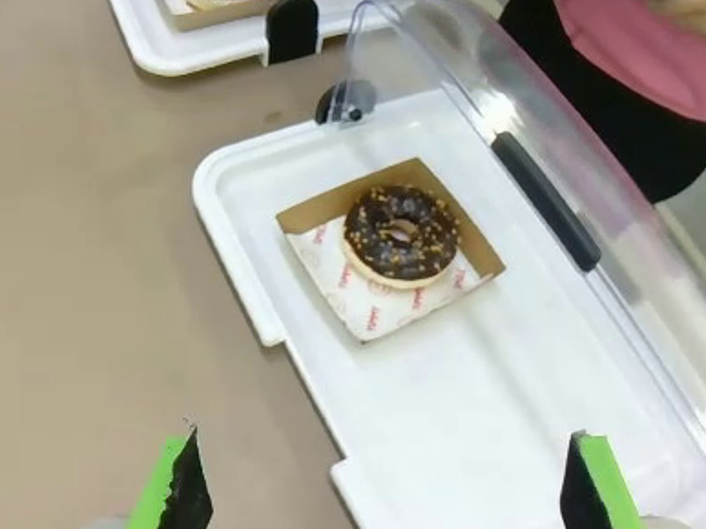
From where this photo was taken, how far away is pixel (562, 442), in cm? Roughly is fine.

48 centimeters.

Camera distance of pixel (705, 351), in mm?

327 millimeters.

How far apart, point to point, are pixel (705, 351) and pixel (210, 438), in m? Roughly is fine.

0.33 meters.

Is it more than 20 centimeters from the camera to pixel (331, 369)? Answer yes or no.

Yes.

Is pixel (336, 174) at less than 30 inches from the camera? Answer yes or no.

Yes.

